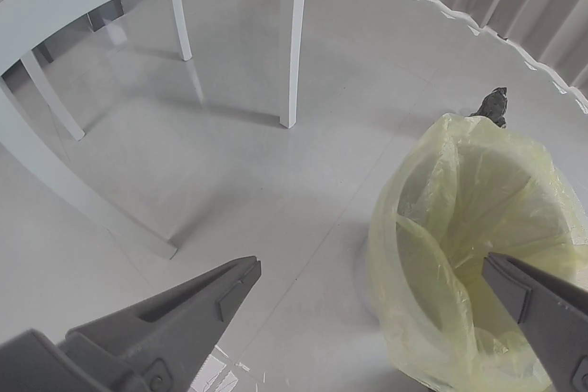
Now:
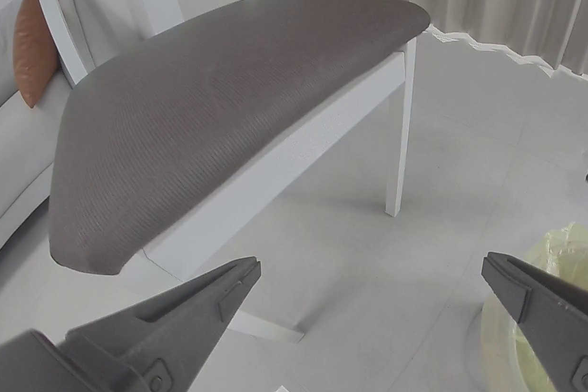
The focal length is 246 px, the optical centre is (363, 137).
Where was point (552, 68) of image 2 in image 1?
[478, 27]
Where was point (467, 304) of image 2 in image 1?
[358, 222]
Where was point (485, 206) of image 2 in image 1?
[388, 129]
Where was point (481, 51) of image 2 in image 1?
[412, 0]
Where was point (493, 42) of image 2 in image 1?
out of view
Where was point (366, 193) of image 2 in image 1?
[263, 105]
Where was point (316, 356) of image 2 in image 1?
[189, 274]
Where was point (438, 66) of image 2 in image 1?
[364, 3]
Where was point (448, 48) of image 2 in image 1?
out of view
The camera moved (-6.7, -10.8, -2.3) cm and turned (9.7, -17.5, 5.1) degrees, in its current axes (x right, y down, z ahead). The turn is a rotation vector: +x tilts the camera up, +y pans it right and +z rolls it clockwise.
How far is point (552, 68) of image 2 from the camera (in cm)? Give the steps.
Match in image 1: (478, 27)
Lens distortion: too large to triangulate
Estimated depth ≈ 106.8 cm
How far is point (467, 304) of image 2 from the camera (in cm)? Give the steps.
Match in image 1: (358, 222)
Lens distortion: too large to triangulate
Estimated depth ≈ 40.6 cm
